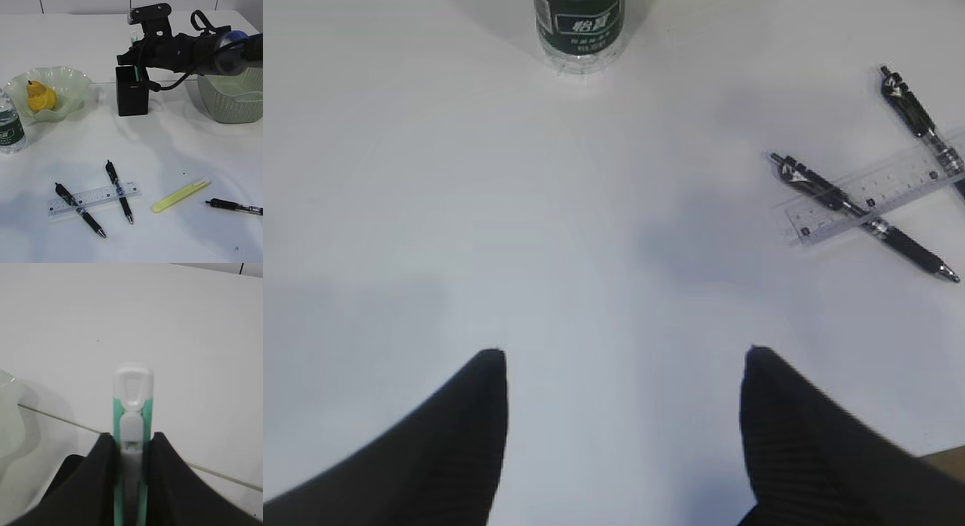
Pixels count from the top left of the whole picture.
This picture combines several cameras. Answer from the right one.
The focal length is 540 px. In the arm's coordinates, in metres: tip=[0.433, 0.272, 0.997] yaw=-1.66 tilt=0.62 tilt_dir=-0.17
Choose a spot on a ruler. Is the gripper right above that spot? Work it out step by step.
Ruler: at (876, 192)
Spot straight below the gripper: (598, 384)
Error right in the image ≈ 0.189 m
Error up in the image ≈ 0.130 m
Image right, in the arm's axes = (cos(yaw), sin(yaw)) = (cos(-1.66), sin(-1.66)) = (-0.089, -0.996)
Image up, in the arm's axes = (-sin(yaw), cos(yaw)) = (0.996, -0.089)
Move = error right * image right + error up * image up = 0.189 * (-0.089, -0.996) + 0.130 * (0.996, -0.089) = (0.113, -0.200) m
New position = tip + move = (0.433, 0.272) + (0.113, -0.200) = (0.546, 0.072) m
Length of the move = sqrt(0.113^2 + (-0.200)^2) = 0.230 m
Lined up (within 0.02 m)? 0.230 >= 0.02, so no
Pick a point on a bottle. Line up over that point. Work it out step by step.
Bottle: at (579, 28)
Spot straight below the gripper: (598, 384)
Error right in the image ≈ -0.016 m
Error up in the image ≈ 0.214 m
Image right, in the arm's axes = (cos(yaw), sin(yaw)) = (cos(-1.66), sin(-1.66)) = (-0.089, -0.996)
Image up, in the arm's axes = (-sin(yaw), cos(yaw)) = (0.996, -0.089)
Move = error right * image right + error up * image up = -0.016 * (-0.089, -0.996) + 0.214 * (0.996, -0.089) = (0.215, -0.003) m
New position = tip + move = (0.433, 0.272) + (0.215, -0.003) = (0.648, 0.269) m
Length of the move = sqrt(0.215^2 + (-0.003)^2) = 0.215 m
Lined up before moving (within 0.02 m)? 0.215 >= 0.02, so no
